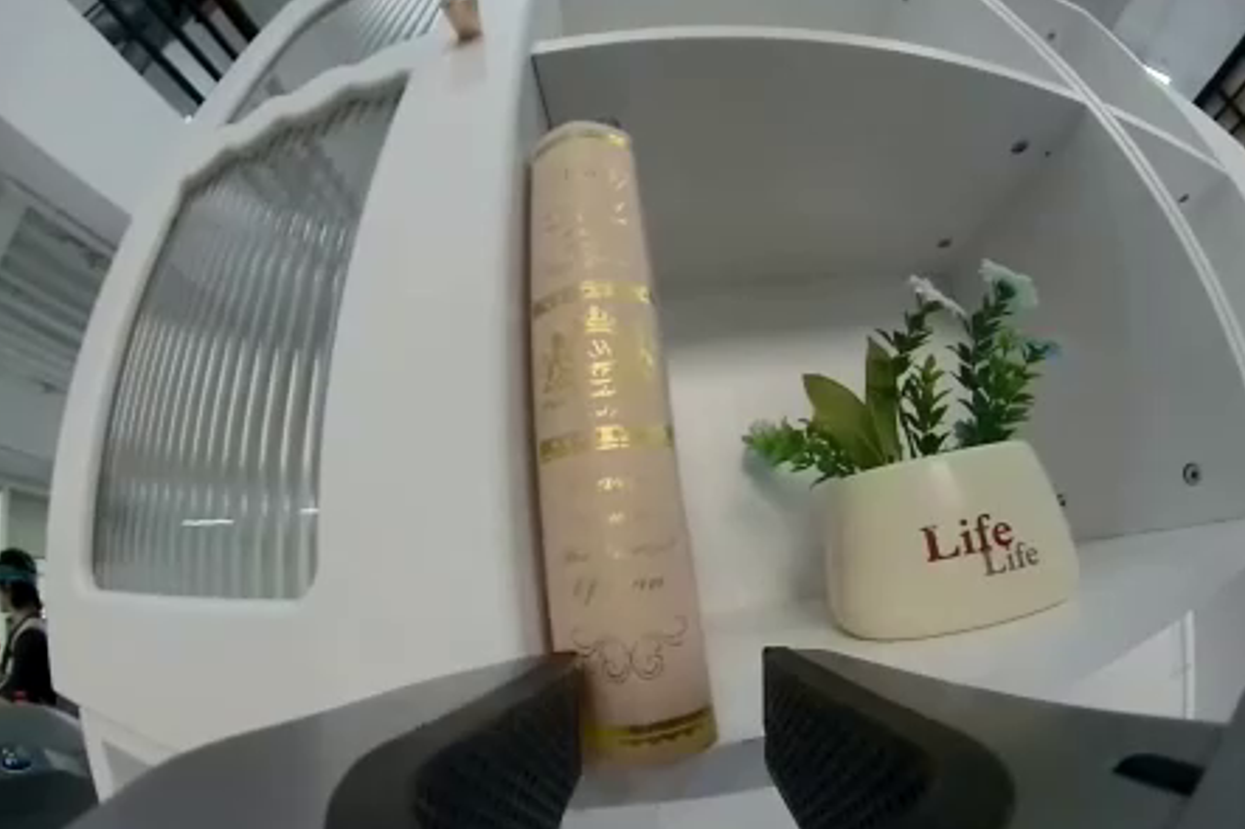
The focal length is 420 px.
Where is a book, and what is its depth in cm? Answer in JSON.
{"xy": [614, 479], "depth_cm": 10.9}
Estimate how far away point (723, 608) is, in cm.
33.8
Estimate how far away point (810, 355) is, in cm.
39.0
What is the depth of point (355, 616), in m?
0.092
